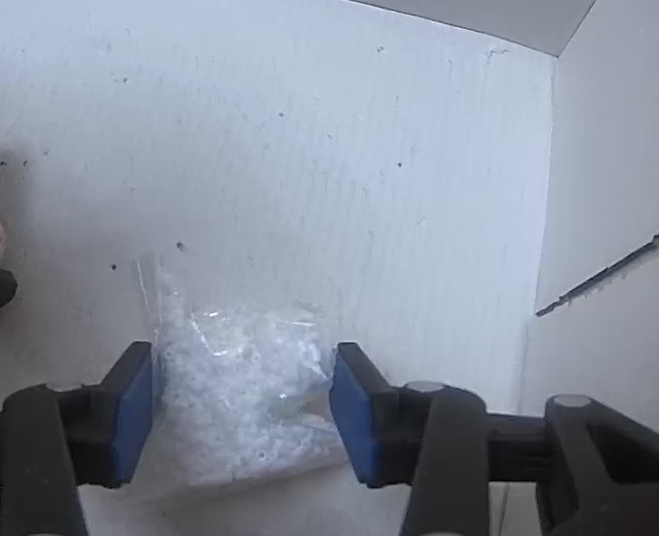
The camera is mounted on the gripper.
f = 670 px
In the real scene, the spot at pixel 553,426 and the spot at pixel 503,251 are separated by 0.124 m, point to point.
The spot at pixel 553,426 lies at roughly 0.089 m from the camera.
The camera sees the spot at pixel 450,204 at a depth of 0.210 m.
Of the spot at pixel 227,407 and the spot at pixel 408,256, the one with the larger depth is the spot at pixel 408,256.
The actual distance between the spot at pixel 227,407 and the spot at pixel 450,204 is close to 0.103 m.
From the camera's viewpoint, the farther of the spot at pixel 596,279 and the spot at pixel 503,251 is the spot at pixel 503,251.
